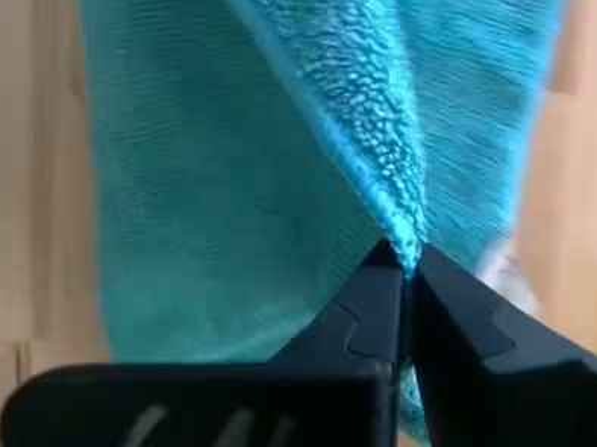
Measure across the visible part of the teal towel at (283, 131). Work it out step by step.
Real size ≈ 14.0 cm
Edges: (94, 131), (529, 131)
Apparent size = 529 - 94 = 435 px
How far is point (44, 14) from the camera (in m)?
0.139
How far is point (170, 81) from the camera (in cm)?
14.3
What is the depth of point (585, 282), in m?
0.193
